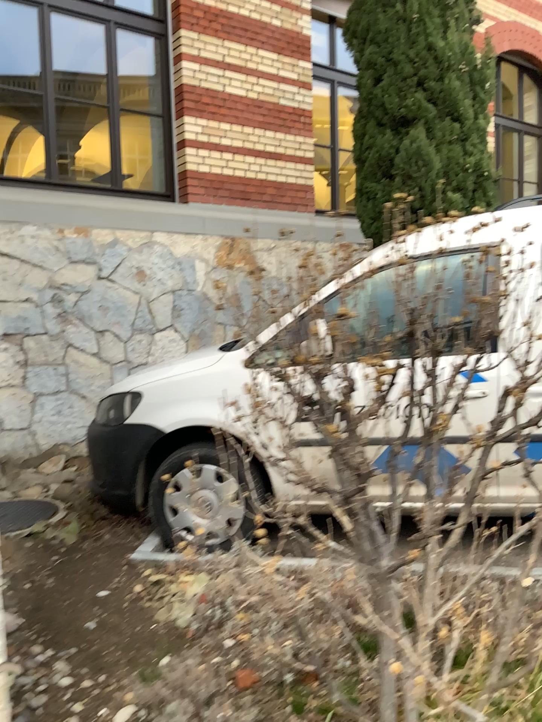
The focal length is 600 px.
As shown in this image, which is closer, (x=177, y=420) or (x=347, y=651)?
(x=347, y=651)

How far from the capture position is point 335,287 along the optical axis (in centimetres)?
142

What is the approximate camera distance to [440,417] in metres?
1.46

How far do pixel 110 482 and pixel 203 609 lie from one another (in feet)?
4.36

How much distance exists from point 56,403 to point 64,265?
1.13m

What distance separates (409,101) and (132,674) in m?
4.59

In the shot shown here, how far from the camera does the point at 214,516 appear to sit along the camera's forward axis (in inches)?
72.4

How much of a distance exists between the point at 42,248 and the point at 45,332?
2.21 feet

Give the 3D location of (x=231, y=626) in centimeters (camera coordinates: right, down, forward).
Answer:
(-13, 95, 210)

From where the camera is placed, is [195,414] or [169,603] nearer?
[169,603]

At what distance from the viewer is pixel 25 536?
329cm

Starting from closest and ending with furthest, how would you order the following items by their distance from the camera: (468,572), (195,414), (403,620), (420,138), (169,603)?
(468,572), (403,620), (169,603), (195,414), (420,138)

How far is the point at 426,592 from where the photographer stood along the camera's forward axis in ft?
4.75

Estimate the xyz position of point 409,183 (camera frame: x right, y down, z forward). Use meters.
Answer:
(1.14, -1.39, 4.90)

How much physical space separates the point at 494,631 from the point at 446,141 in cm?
425

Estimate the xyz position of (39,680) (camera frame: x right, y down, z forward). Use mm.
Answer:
(-797, 1131, 2076)

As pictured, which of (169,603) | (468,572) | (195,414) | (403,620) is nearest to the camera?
(468,572)

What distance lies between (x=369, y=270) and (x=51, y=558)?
7.90 feet

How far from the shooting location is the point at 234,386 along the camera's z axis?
303cm

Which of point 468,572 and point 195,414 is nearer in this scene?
point 468,572

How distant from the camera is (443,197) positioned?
4.97 metres

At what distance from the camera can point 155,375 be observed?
10.6 ft

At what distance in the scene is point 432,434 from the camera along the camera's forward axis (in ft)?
4.62
